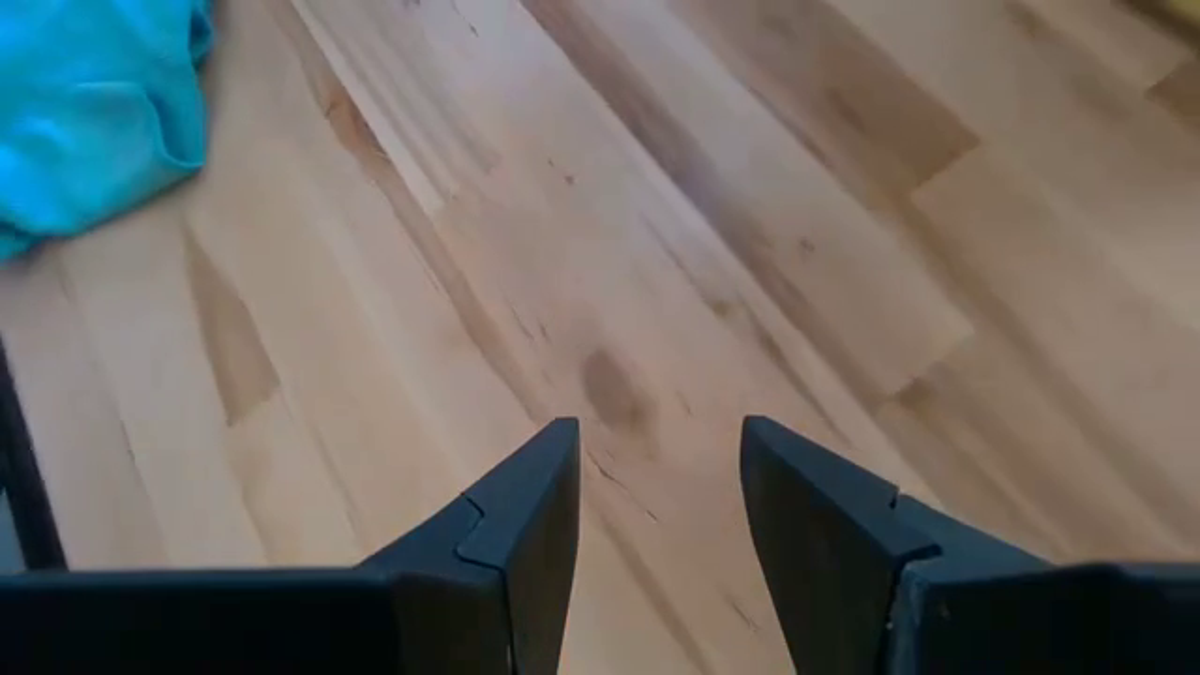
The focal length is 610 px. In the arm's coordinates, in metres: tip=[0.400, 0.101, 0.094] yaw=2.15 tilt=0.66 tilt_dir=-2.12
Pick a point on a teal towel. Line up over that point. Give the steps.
Teal towel: at (102, 100)
Spot straight below the gripper: (740, 460)
Offset right in the picture ~ -0.304 m
Offset up in the picture ~ 0.178 m
Picture right, in the arm's axes = (cos(yaw), sin(yaw)) = (cos(2.15), sin(2.15)) = (-0.547, 0.837)
Picture up, in the arm's axes = (-sin(yaw), cos(yaw)) = (-0.837, -0.547)
Move = offset right * picture right + offset up * picture up = -0.304 * (-0.547, 0.837) + 0.178 * (-0.837, -0.547) = (0.017, -0.352) m
Target = tip + move = (0.400, 0.101) + (0.017, -0.352) = (0.417, -0.251) m
Length of the move = sqrt(0.017**2 + (-0.352)**2) = 0.352 m
Already lined up (within 0.02 m)? 0.352 >= 0.02, so no
